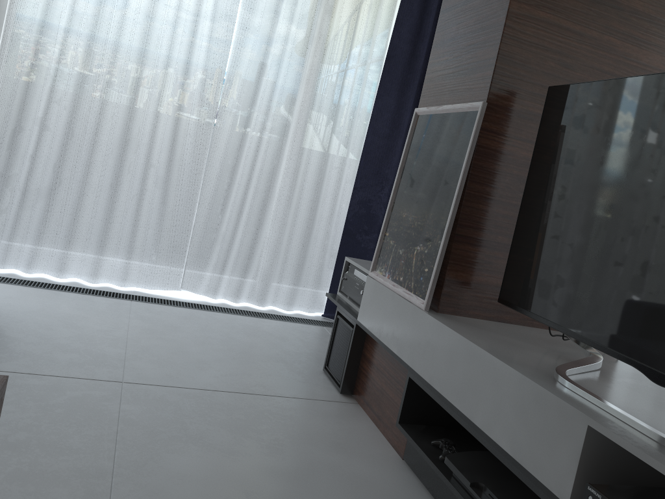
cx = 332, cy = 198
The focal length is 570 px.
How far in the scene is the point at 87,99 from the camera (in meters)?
3.04

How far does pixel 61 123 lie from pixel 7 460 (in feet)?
6.63

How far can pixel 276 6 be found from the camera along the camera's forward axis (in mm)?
3224

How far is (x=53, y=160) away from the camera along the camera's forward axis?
302cm

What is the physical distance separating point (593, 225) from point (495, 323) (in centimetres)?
55

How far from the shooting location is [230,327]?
2.92 meters

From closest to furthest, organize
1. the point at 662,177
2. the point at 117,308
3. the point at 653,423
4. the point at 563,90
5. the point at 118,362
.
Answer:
the point at 653,423 → the point at 662,177 → the point at 563,90 → the point at 118,362 → the point at 117,308

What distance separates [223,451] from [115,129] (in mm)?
2010

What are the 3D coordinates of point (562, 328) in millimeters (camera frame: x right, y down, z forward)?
(620, 351, 1548)

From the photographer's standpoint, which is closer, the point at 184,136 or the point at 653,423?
the point at 653,423

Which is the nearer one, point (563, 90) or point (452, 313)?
point (563, 90)

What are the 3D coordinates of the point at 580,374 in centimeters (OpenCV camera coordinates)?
(65, 46, 149)

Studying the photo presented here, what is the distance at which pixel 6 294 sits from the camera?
8.72 feet

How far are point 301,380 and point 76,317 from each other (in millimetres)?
1049

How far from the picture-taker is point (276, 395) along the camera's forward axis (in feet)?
7.21

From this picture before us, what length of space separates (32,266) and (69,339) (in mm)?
924

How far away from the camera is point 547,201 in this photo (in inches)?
67.4

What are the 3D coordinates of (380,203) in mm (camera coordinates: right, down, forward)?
(300, 34, 3557)

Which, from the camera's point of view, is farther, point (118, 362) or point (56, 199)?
point (56, 199)

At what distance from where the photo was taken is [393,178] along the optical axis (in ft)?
11.7

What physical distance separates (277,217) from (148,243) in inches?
29.4

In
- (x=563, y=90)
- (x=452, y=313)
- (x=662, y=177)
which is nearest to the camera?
(x=662, y=177)

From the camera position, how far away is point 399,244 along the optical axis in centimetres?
216
